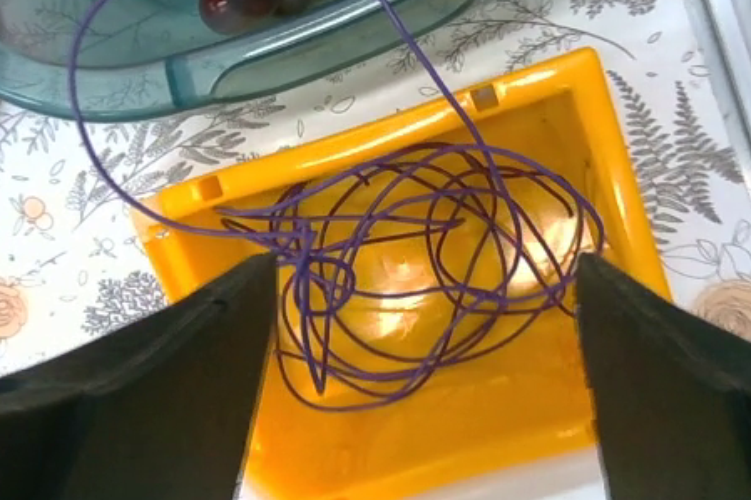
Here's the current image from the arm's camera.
Which side of the image would the teal fruit basket located at (x=153, y=62) move toward on its way to the orange tray located at (x=505, y=408), the left or the right?
right
Picture-wise, does getting the orange tray located at (x=505, y=408) to the teal fruit basket located at (x=153, y=62) require moving it down or up?
up
